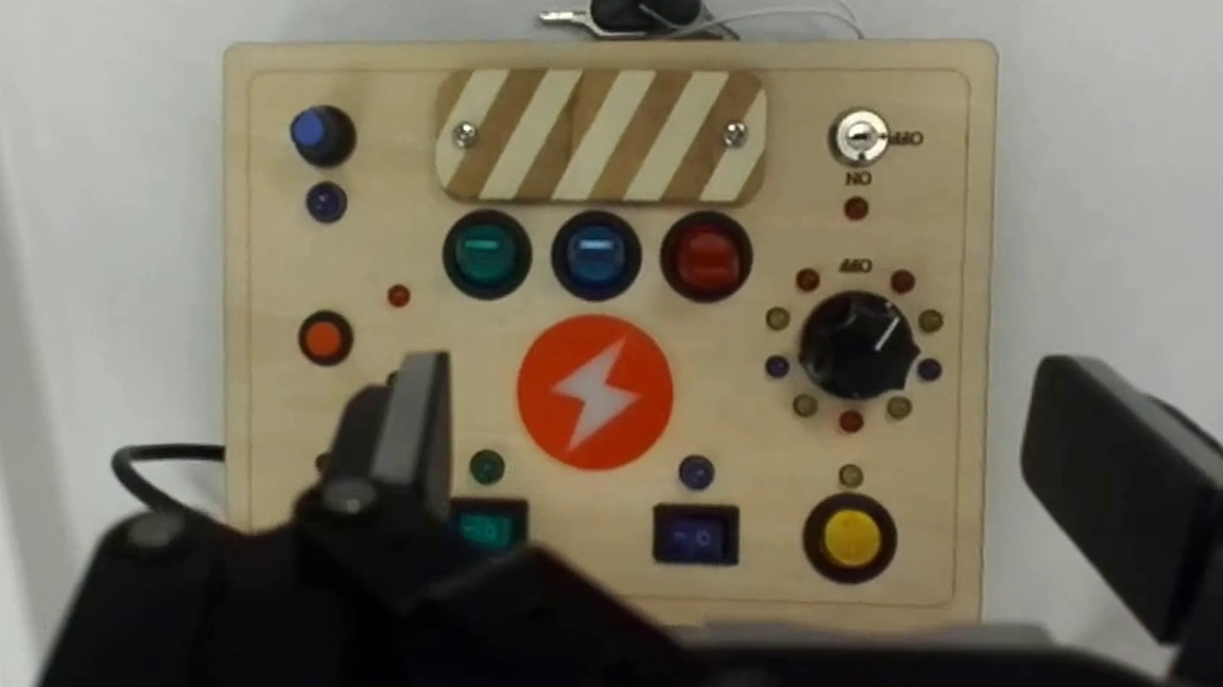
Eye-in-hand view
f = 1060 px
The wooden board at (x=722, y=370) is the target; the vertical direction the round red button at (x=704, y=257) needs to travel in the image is down.
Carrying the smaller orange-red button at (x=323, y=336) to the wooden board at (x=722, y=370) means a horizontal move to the right in the frame.
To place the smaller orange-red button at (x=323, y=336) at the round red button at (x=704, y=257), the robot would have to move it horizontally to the right in the image.
